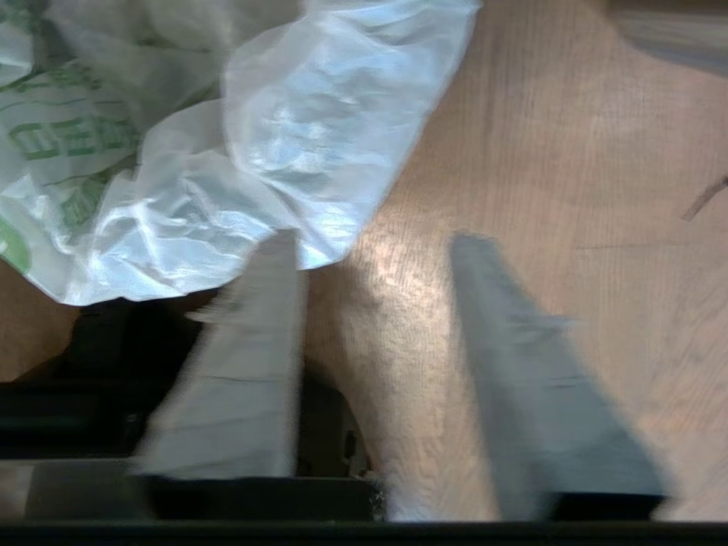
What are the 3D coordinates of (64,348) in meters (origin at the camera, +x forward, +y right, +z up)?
(0.607, -0.390, -0.098)

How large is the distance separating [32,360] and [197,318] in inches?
10.32

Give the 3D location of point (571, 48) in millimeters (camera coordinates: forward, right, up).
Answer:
(434, 180, 195)

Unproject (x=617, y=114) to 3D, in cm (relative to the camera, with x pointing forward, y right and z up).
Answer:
(46.2, 23.3, 14.6)

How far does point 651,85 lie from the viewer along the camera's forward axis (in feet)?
1.475

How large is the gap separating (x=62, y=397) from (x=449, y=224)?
0.398 metres

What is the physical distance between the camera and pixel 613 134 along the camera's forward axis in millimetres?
471

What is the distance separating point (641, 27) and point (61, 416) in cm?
57.9

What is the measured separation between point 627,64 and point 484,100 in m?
0.125

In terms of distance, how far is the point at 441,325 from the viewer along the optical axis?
0.596m

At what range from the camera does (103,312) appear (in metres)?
0.524

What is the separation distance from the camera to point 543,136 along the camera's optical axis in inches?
18.53

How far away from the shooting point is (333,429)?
52.2 cm

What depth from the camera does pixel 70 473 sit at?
13.79 inches

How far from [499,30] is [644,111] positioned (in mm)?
157

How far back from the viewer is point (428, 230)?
517 millimetres

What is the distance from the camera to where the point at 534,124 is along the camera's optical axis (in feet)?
1.525
